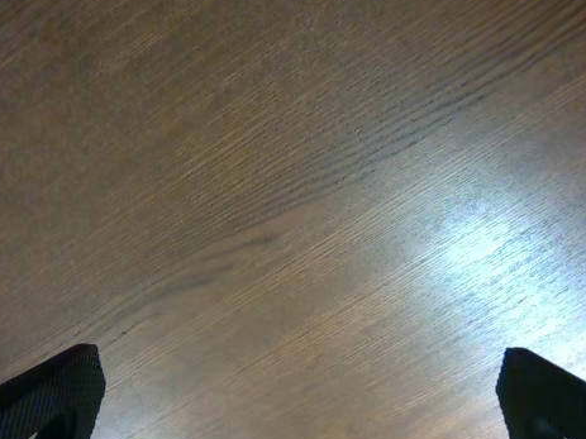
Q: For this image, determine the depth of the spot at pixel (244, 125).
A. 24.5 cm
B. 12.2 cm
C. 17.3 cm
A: A. 24.5 cm
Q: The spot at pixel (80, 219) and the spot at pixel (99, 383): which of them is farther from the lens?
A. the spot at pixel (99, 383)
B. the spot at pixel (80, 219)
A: B. the spot at pixel (80, 219)
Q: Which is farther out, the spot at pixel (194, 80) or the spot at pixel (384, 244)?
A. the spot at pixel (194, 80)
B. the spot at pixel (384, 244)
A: B. the spot at pixel (384, 244)
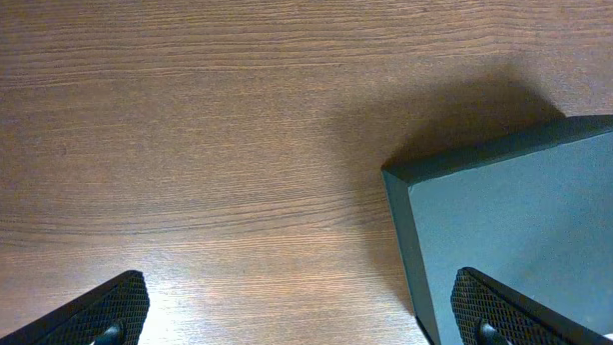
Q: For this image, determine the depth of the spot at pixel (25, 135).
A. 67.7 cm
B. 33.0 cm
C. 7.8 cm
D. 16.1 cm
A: B. 33.0 cm
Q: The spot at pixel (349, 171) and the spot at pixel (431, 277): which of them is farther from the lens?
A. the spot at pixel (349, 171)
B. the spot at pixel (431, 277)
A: A. the spot at pixel (349, 171)
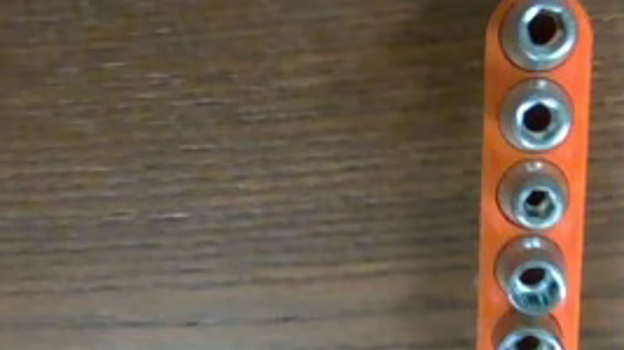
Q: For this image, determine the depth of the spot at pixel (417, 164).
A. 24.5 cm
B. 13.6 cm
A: B. 13.6 cm
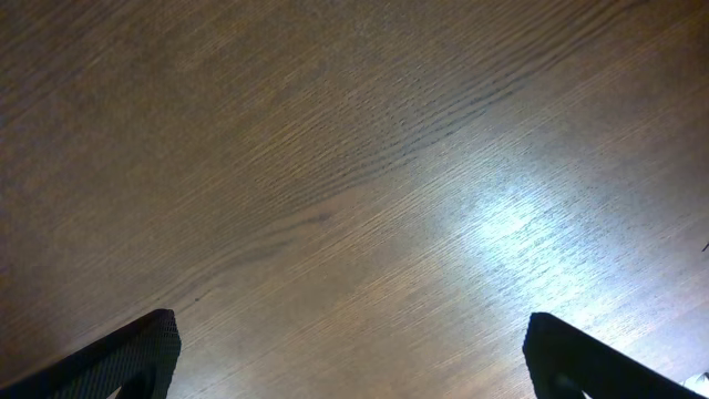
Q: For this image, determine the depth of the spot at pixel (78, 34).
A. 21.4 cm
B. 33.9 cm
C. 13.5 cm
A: A. 21.4 cm
